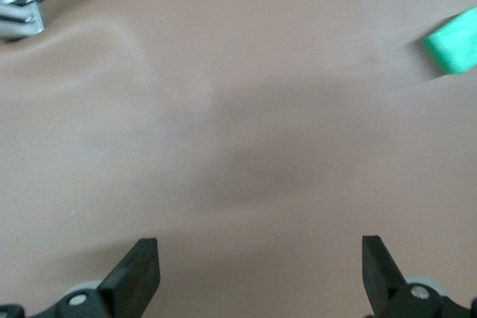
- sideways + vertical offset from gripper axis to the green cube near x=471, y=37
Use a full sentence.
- In the tool frame, pointing the fingers straight at the green cube near x=471, y=37 calls for a shift of 19.7 centimetres right and 11.5 centimetres up.
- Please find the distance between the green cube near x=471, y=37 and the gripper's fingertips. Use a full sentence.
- The distance separating the green cube near x=471, y=37 from the fingertips is 29.4 centimetres.
